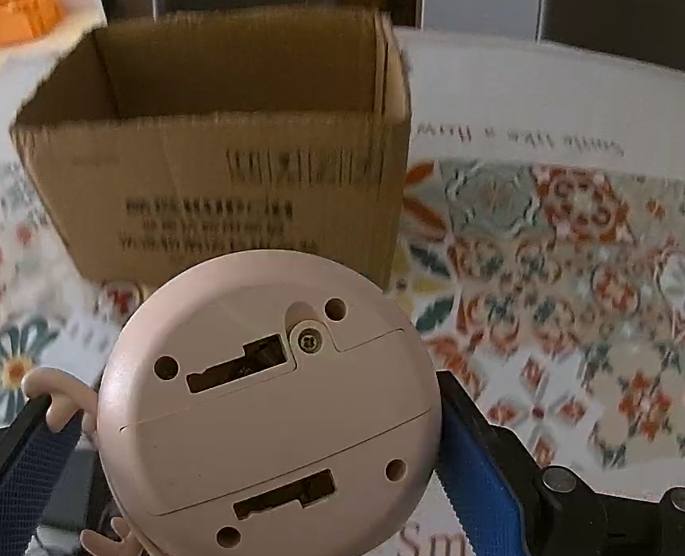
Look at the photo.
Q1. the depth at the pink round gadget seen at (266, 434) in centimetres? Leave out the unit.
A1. 8.4

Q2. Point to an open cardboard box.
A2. (226, 170)

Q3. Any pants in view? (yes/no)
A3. no

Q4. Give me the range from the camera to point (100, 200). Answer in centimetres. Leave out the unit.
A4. 27.2

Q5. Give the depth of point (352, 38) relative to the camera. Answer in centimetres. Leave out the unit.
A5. 33.3

